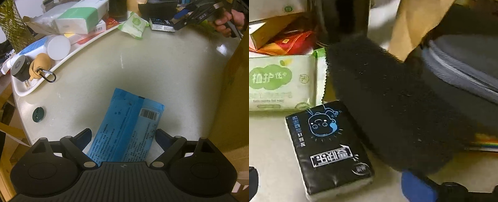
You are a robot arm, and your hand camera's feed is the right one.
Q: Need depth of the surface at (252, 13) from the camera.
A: Its depth is about 244 millimeters.
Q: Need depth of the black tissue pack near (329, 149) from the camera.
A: Its depth is about 174 millimeters.
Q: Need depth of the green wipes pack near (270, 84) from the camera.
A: Its depth is about 208 millimeters.
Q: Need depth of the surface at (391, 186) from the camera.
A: Its depth is about 189 millimeters.
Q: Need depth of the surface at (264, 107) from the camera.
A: Its depth is about 207 millimeters.
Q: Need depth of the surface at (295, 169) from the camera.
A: Its depth is about 188 millimeters.
